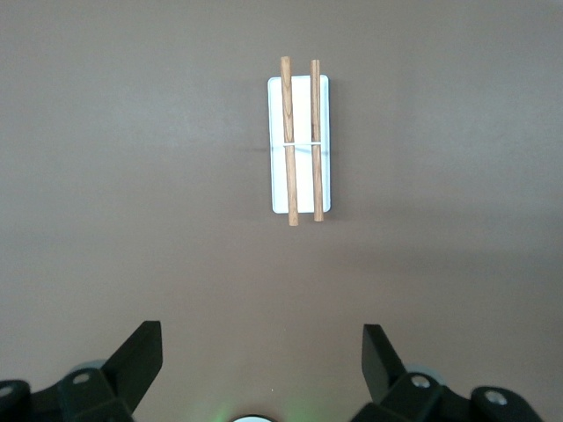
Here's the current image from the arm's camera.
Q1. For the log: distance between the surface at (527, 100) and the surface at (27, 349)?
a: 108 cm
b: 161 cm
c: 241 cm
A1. a: 108 cm

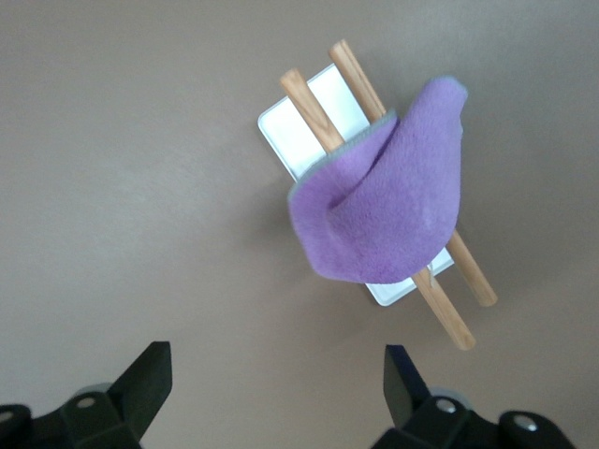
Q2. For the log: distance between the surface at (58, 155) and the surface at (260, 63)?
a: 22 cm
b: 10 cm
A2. a: 22 cm

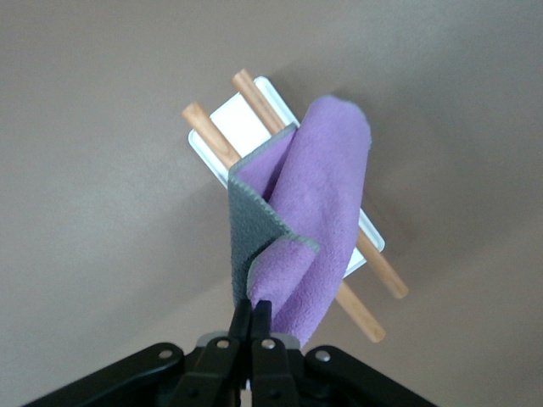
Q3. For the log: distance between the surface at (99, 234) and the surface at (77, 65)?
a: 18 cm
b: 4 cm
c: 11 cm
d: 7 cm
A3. a: 18 cm

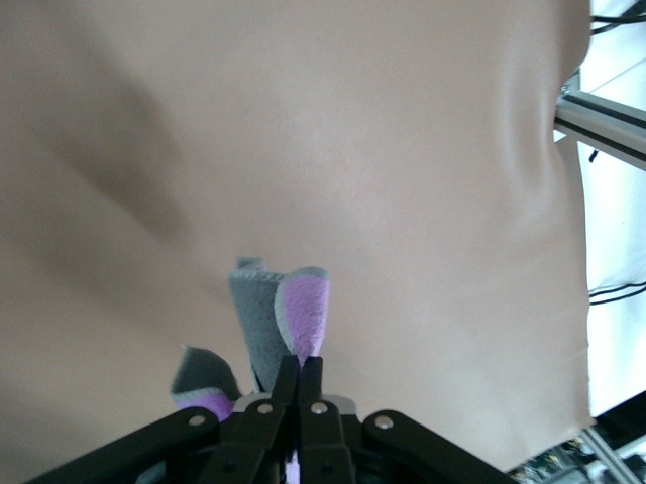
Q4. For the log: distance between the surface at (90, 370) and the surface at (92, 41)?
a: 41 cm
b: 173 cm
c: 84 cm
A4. a: 41 cm

